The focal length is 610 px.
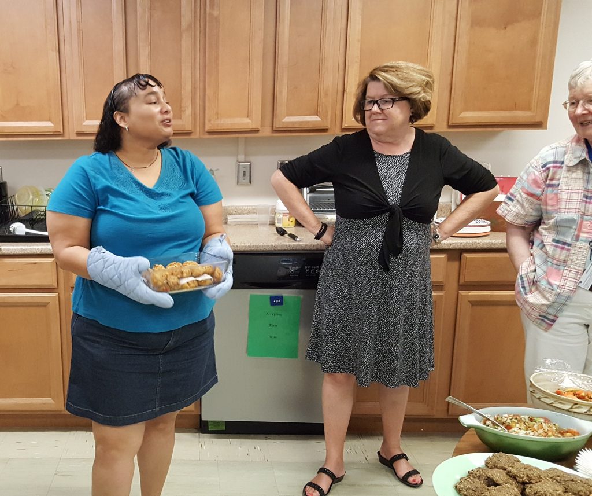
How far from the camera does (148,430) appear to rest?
1.81 metres

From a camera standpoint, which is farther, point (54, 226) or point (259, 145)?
point (259, 145)

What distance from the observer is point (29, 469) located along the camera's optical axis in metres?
2.38

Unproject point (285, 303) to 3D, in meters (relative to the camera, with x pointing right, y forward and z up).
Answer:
(-0.04, 2.51, -0.23)

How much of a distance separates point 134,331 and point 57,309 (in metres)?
1.07

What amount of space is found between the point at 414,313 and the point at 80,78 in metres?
1.67

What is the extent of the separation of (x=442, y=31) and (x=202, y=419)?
1.94 m

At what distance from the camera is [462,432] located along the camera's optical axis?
2766mm

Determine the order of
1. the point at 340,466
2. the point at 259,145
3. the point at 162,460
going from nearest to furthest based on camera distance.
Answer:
the point at 162,460, the point at 340,466, the point at 259,145

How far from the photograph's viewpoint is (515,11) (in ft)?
8.34

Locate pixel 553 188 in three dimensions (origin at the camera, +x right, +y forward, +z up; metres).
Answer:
(0.73, 1.75, 0.17)

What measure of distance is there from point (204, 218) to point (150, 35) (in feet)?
3.71

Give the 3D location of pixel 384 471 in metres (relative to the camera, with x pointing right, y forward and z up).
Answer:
(0.35, 2.43, -0.88)

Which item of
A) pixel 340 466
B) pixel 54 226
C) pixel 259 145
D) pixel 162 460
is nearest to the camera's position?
pixel 54 226

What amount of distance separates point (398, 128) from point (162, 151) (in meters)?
0.78

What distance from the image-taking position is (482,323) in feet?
8.55

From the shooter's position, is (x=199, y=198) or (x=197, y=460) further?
(x=197, y=460)

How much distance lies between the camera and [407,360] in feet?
7.15

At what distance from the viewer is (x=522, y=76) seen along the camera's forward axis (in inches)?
103

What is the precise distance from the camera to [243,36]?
8.36 feet

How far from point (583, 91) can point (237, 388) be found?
174cm

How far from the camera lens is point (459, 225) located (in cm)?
226
